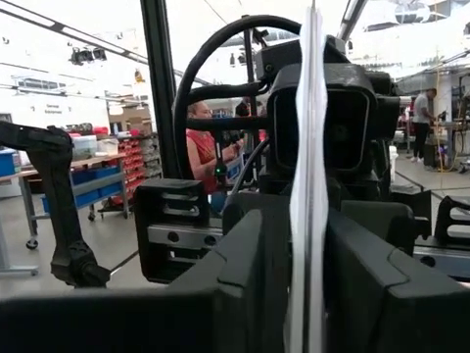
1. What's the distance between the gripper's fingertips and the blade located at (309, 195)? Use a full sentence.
The gap from the gripper tips to the blade located at (309, 195) is around 2.6 centimeters.
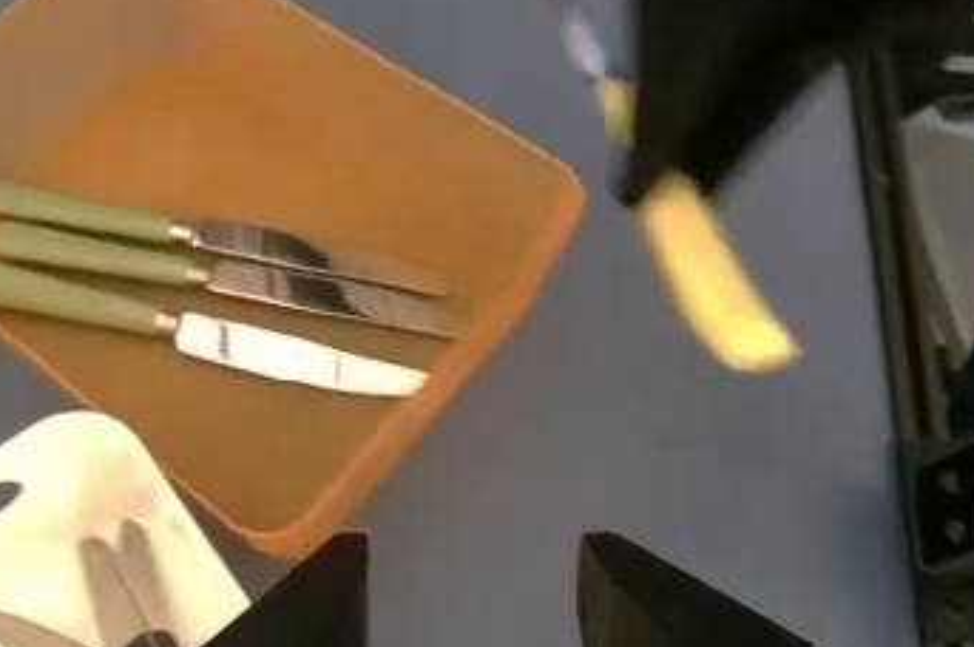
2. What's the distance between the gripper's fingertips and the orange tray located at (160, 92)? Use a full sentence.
The gap from the gripper tips to the orange tray located at (160, 92) is around 40.5 centimeters.
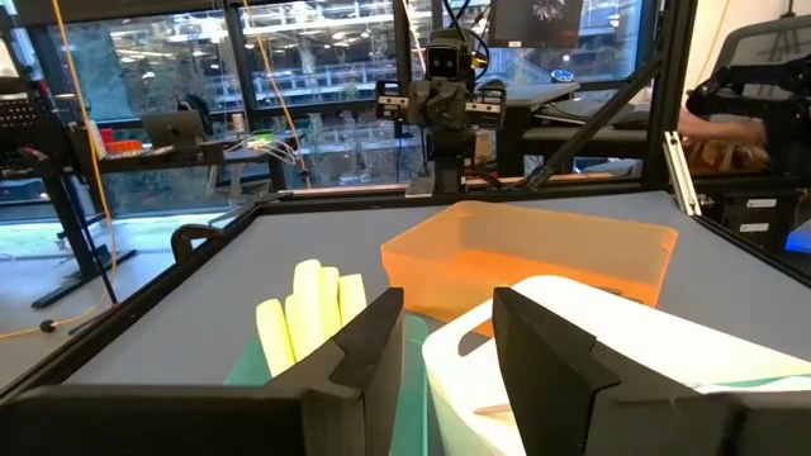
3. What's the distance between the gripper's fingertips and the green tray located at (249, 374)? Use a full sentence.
The gap from the gripper tips to the green tray located at (249, 374) is around 21.7 centimeters.
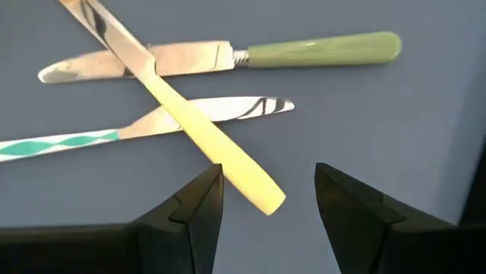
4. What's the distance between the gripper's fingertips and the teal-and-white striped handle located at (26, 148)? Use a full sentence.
The gap from the gripper tips to the teal-and-white striped handle located at (26, 148) is around 15.0 centimeters.
